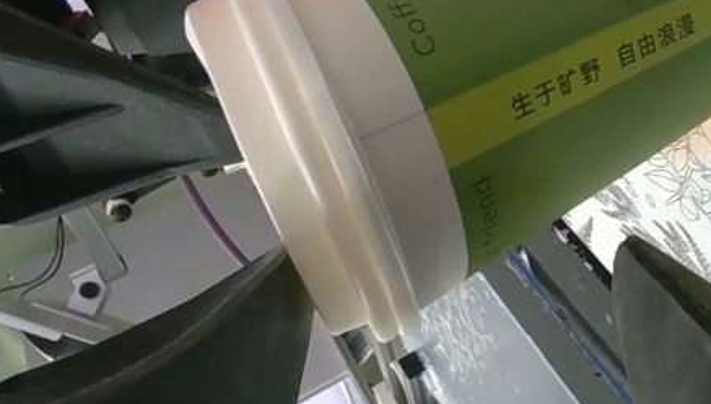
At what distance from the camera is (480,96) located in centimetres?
11.8

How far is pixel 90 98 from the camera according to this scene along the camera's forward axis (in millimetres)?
183

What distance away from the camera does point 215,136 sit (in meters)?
0.183

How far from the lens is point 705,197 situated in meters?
0.212

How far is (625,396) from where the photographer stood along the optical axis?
333 millimetres

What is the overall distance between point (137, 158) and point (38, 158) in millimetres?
30

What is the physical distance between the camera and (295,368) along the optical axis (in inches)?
5.29

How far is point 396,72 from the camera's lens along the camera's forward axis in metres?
0.116

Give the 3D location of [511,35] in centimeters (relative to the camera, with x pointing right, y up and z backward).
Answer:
(2.8, 3.0, -12.2)

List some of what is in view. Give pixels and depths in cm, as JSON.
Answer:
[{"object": "cup", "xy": [568, 77], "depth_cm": 12.4}]

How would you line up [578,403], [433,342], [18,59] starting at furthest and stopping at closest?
[433,342] → [578,403] → [18,59]

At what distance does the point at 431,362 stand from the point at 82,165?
2.112ft

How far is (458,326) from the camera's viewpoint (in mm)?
594

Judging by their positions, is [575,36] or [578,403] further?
[578,403]

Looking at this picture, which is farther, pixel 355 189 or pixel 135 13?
pixel 135 13

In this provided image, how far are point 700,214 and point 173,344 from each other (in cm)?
18.6

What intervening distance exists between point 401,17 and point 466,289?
1.378 feet

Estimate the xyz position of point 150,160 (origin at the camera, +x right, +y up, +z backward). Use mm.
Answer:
(-53, 11, -195)
